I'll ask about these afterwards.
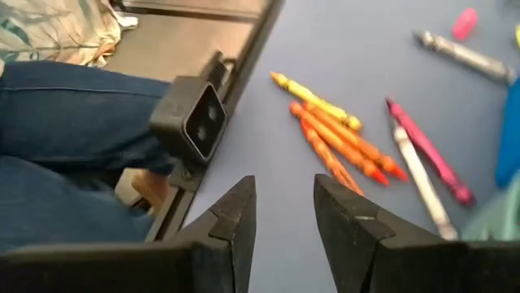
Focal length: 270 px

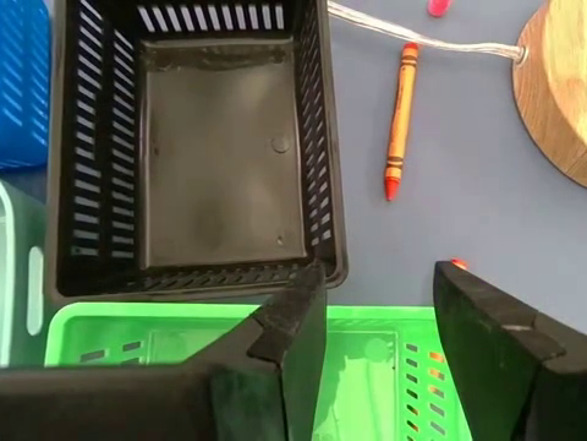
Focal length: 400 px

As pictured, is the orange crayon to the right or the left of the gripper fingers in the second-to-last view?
right

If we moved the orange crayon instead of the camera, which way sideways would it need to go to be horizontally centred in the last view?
left

